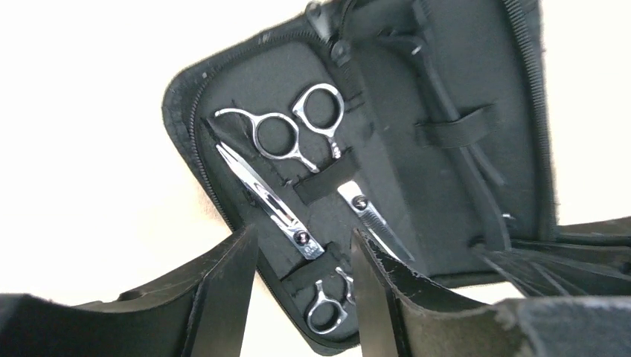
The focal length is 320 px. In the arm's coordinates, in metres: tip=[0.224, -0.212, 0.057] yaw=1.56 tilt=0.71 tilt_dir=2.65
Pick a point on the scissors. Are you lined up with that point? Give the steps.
Scissors: pixel (283, 217)
Where the gripper would land if lowered straight down: (280, 208)
Gap right in the image: about 0.002 m
Gap up in the image: about -0.006 m
Image right, in the arm's axes = (cos(yaw), sin(yaw)) = (cos(1.56), sin(1.56)) = (0.011, 1.000)
Image up, in the arm's axes = (-sin(yaw), cos(yaw)) = (-1.000, 0.011)
Move = gap right * image right + gap up * image up = 0.002 * (0.011, 1.000) + (-0.006) * (-1.000, 0.011) = (0.006, 0.002) m
Target = tip + move = (0.224, -0.212) + (0.006, 0.002) = (0.230, -0.210) m
Length of the move = sqrt(0.006^2 + 0.002^2) = 0.006 m
Lined up (within 0.02 m)? 0.006 < 0.02, so yes
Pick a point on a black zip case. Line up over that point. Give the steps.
Black zip case: pixel (430, 62)
Where the gripper would land if lowered straight down: (280, 208)
Gap right in the image: about 0.069 m
Gap up in the image: about 0.080 m
Image right, in the arm's axes = (cos(yaw), sin(yaw)) = (cos(1.56), sin(1.56)) = (0.011, 1.000)
Image up, in the arm's axes = (-sin(yaw), cos(yaw)) = (-1.000, 0.011)
Move = gap right * image right + gap up * image up = 0.069 * (0.011, 1.000) + 0.080 * (-1.000, 0.011) = (-0.079, 0.070) m
Target = tip + move = (0.224, -0.212) + (-0.079, 0.070) = (0.145, -0.142) m
Length of the move = sqrt((-0.079)^2 + 0.070^2) = 0.106 m
Lined up already (within 0.02 m)? 0.106 >= 0.02, so no
